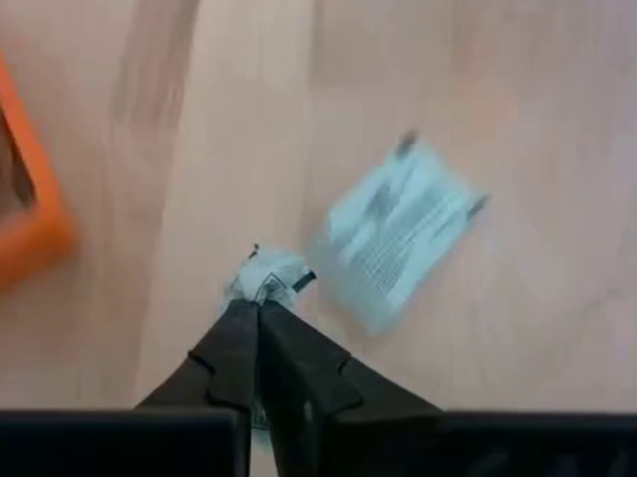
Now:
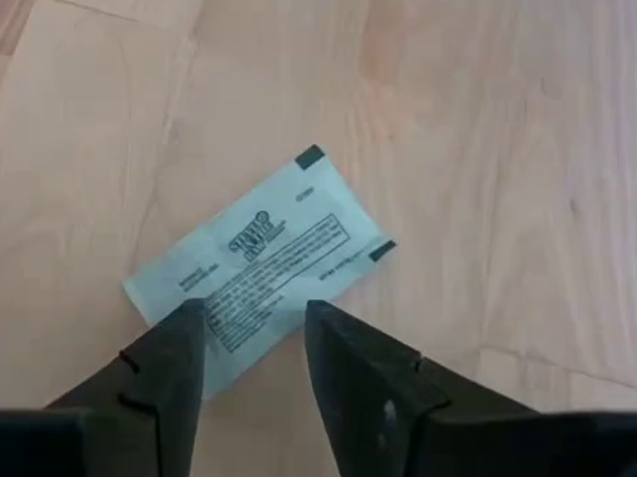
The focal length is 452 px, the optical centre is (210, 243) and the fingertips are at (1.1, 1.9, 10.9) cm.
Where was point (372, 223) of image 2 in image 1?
[466, 188]
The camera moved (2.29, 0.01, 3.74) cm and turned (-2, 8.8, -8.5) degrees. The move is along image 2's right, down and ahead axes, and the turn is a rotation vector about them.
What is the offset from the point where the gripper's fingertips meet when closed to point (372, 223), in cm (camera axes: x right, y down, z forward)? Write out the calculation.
Same point in image 1: (466, 188)
Lens distortion: too large to triangulate
Depth ≈ 11.6 cm
Right of the camera = (x − centre x) × depth / focal length = (372 − 210) × 11.6 / 452 = 4.2 cm
Down from the camera = (y − centre y) × depth / focal length = (223 − 243) × 11.6 / 452 = -0.5 cm
Offset = (right, down, depth) − fingertips = (4.2, -0.5, 11.6) − (1.1, 1.9, 10.9) = (3.1, -2.4, 0.7) cm
Would closing now pinch that exact spot? no
